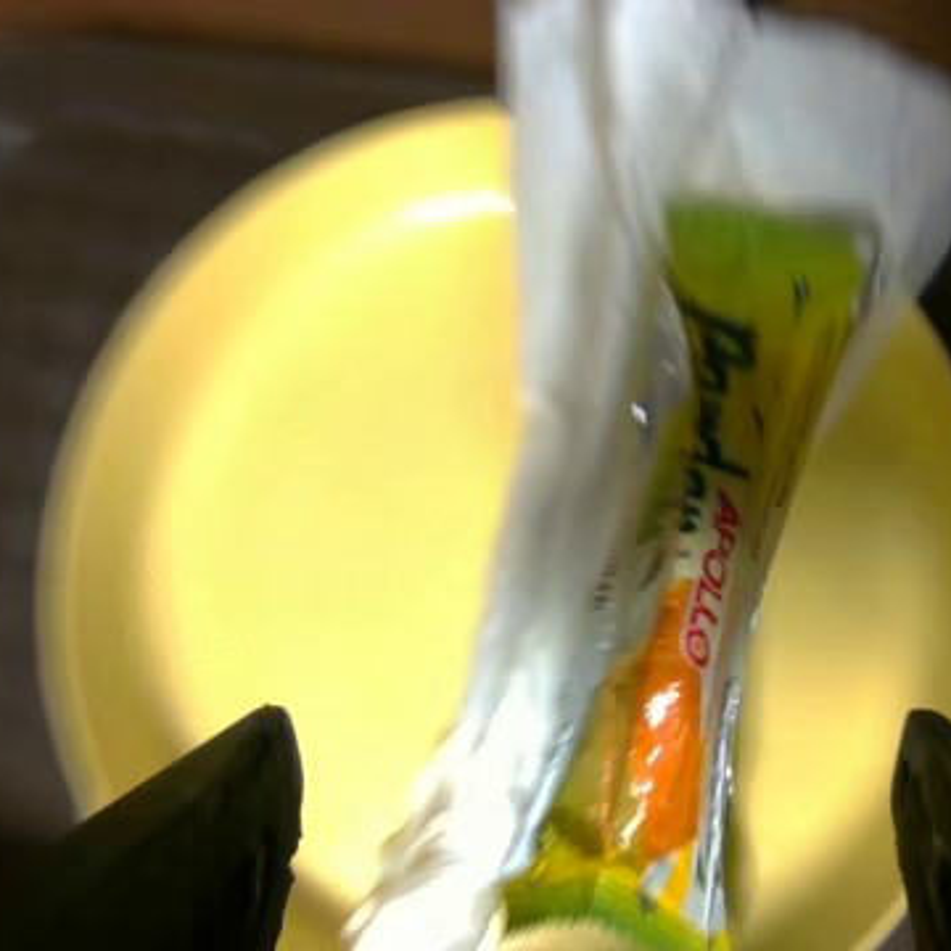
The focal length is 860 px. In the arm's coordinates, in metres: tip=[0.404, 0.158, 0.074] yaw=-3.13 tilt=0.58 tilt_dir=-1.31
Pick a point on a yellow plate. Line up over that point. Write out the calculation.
Yellow plate: at (286, 458)
Spot straight below the gripper: (641, 708)
Gap right in the picture ≈ -0.081 m
Gap up in the picture ≈ 0.049 m
Picture right, in the arm's axes = (cos(yaw), sin(yaw)) = (cos(-3.13), sin(-3.13)) = (-1.000, -0.012)
Picture up, in the arm's axes = (-sin(yaw), cos(yaw)) = (0.012, -1.000)
Move = gap right × picture right + gap up × picture up = -0.081 × (-1.000, -0.012) + 0.049 × (0.012, -1.000) = (0.082, -0.048) m
Target = tip + move = (0.404, 0.158) + (0.082, -0.048) = (0.486, 0.110) m
Distance to move = √(0.082² + (-0.048)²) = 0.095 m
Lined up to begin with (within 0.02 m)? 0.095 ≥ 0.02, so no
